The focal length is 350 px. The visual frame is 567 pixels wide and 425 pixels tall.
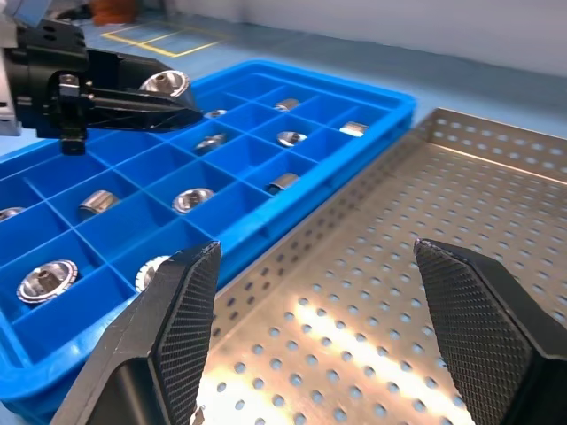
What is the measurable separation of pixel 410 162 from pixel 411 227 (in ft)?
0.343

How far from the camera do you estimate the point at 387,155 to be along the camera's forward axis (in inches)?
12.77

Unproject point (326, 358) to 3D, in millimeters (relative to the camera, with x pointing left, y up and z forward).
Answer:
(-29, -89, 209)

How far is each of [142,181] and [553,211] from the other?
37.7 centimetres

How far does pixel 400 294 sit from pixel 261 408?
119 millimetres

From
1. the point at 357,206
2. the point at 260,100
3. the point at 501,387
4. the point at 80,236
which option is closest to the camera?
the point at 501,387

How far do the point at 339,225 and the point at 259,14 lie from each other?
2.526 ft

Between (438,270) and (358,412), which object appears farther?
(358,412)

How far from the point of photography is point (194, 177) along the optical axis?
319mm

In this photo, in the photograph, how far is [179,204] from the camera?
285 mm

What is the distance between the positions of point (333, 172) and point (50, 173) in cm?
25.8

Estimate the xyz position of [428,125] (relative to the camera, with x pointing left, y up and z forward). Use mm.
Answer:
(-167, 94, 386)

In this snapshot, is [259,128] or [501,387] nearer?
[501,387]

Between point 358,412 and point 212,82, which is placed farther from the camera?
point 212,82

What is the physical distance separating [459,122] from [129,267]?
360mm

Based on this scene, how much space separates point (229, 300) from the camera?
21.0 cm

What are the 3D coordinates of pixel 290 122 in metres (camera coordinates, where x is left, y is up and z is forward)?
(-0.013, 0.098, 0.390)

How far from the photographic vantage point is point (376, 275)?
10.07 inches

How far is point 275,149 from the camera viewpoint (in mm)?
349

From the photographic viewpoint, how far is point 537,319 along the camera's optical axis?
6.3cm

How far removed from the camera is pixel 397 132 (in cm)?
35.2

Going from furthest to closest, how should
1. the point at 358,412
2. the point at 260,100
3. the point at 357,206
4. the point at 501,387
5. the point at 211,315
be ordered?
the point at 260,100 → the point at 357,206 → the point at 358,412 → the point at 211,315 → the point at 501,387

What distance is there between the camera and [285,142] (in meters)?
0.360
